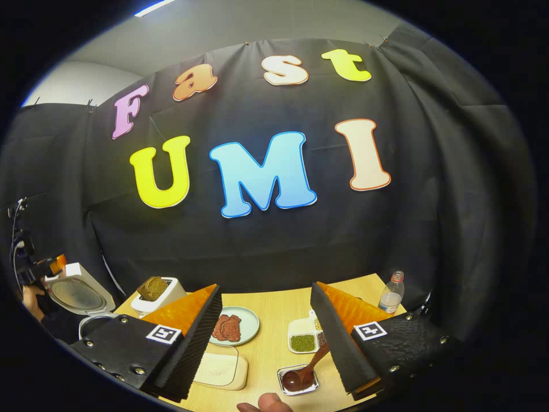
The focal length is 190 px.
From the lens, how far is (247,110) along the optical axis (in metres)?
0.589

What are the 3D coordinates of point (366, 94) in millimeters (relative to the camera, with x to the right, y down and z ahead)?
(389, -520, 549)

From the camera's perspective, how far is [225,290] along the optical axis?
679 mm

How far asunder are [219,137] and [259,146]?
15.4 cm

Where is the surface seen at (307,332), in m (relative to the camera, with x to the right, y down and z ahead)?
(0.098, 0.392, 0.386)

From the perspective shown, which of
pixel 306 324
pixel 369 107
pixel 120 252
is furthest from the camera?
pixel 120 252

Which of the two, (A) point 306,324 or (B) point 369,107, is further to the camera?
(B) point 369,107

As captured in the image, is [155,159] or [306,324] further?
[155,159]

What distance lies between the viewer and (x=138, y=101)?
0.573 m

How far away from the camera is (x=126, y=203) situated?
2.060 ft

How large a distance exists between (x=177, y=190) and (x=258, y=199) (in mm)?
315

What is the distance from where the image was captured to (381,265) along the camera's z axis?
62.2 centimetres

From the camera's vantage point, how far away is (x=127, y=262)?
2.196 feet

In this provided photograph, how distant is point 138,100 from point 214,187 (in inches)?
27.37

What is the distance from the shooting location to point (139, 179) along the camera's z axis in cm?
61.5

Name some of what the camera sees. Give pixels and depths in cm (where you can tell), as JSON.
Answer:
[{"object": "pale green plate", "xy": [246, 324], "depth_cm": 45.8}, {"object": "light tan table", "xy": [274, 312], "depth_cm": 50.8}, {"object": "white divided dish", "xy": [303, 336], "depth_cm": 37.6}, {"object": "wooden spoon", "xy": [303, 371]}]

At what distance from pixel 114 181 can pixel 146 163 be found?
229 mm

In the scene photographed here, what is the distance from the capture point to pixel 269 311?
0.516 meters
